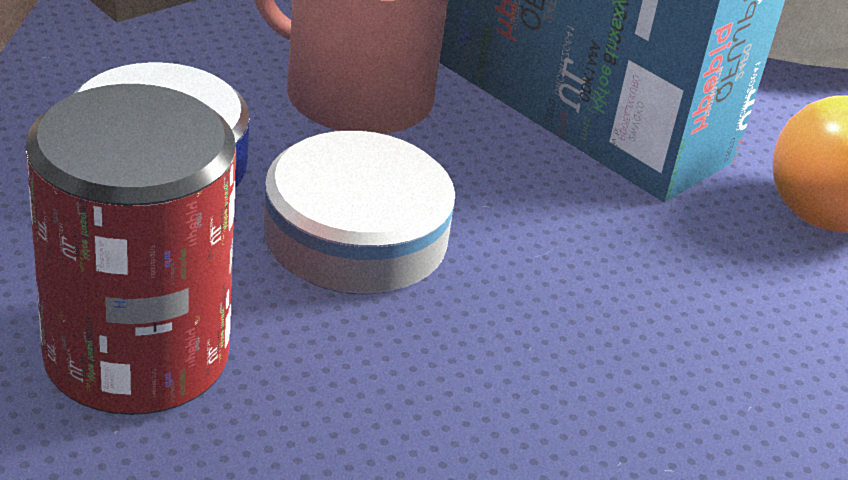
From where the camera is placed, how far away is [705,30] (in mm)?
631

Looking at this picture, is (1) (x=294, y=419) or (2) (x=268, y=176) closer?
(1) (x=294, y=419)

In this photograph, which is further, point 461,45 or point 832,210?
point 461,45

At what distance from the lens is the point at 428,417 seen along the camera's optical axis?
1.815ft

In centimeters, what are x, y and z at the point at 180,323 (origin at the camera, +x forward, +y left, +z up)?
(51.1, 9.0, -3.1)

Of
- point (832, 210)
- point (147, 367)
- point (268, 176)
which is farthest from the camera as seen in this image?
point (832, 210)

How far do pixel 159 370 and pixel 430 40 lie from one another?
0.821ft

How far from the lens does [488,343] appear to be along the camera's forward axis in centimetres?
59.2

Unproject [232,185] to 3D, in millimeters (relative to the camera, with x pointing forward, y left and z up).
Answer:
(504, 70, 20)

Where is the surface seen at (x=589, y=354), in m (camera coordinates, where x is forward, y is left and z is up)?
(0.594, -0.071, -0.049)

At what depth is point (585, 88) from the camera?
698mm

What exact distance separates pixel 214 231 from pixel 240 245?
0.416 feet

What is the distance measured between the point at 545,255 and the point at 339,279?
105mm

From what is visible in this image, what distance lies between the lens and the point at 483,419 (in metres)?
0.556

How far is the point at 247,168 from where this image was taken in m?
0.673

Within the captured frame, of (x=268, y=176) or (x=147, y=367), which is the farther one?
(x=268, y=176)

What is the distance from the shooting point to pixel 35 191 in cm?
48.5

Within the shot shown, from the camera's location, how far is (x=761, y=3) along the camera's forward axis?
2.134 ft

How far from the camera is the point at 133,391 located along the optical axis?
52.3cm

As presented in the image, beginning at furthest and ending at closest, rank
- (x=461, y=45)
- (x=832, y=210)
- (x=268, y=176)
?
(x=461, y=45) > (x=832, y=210) > (x=268, y=176)

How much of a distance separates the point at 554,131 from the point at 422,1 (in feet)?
0.350

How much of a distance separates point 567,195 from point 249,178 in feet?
0.516

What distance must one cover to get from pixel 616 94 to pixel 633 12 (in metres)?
0.046
